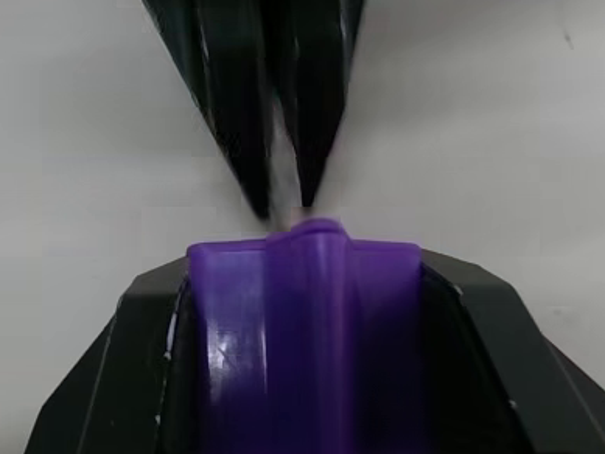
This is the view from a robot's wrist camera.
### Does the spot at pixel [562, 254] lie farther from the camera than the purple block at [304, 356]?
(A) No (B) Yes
B

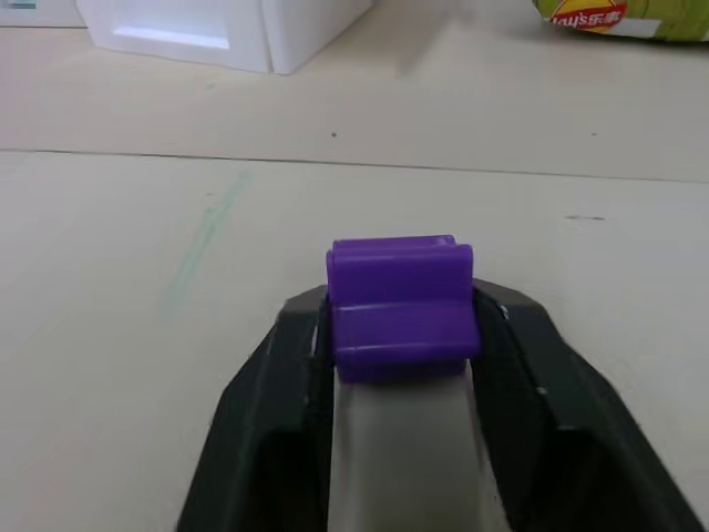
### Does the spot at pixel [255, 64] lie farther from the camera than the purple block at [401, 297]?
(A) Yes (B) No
A

